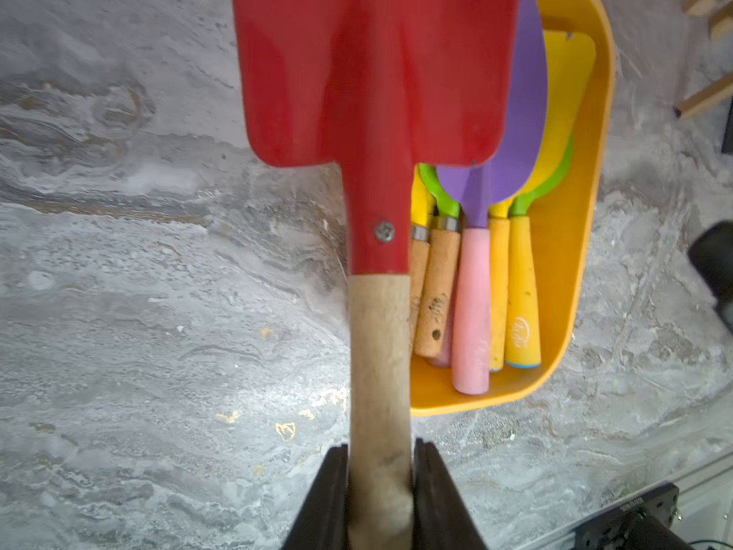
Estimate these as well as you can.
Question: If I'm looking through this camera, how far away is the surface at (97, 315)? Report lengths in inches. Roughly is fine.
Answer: Around 7 in.

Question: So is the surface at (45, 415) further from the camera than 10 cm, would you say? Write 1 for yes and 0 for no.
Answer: 1

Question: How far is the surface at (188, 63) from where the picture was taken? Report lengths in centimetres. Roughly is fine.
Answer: Around 18 cm.

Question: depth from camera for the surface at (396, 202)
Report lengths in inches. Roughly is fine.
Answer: Around 3 in.

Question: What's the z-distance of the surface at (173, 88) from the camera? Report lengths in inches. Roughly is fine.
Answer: Around 7 in.

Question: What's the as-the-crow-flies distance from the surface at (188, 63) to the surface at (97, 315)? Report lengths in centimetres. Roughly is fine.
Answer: Around 14 cm.

